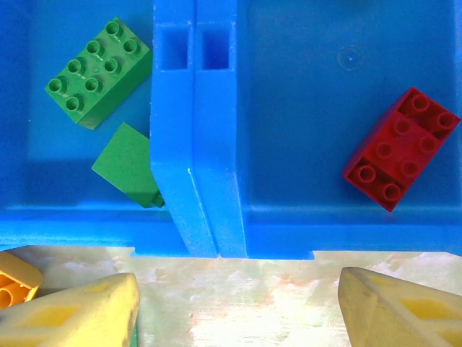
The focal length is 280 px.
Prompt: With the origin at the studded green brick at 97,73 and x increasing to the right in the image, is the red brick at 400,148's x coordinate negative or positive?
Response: positive

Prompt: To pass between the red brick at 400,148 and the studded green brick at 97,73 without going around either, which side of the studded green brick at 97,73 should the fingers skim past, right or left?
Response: right

